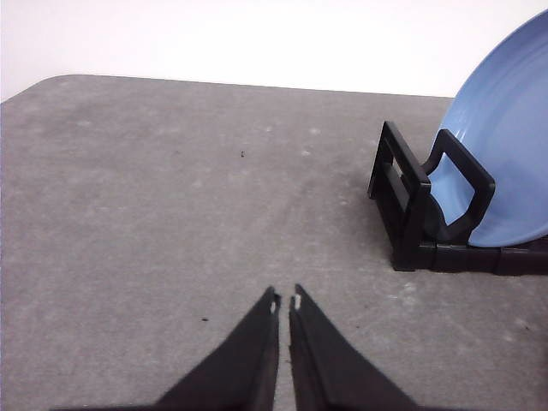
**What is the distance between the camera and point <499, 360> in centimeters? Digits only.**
24.7

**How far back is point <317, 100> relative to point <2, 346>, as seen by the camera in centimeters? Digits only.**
43.3

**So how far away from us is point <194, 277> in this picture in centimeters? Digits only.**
29.0

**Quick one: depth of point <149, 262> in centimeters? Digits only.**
30.1

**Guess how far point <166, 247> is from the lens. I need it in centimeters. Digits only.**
31.6

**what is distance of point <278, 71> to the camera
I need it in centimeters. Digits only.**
69.9

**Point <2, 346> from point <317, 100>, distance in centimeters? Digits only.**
55.4

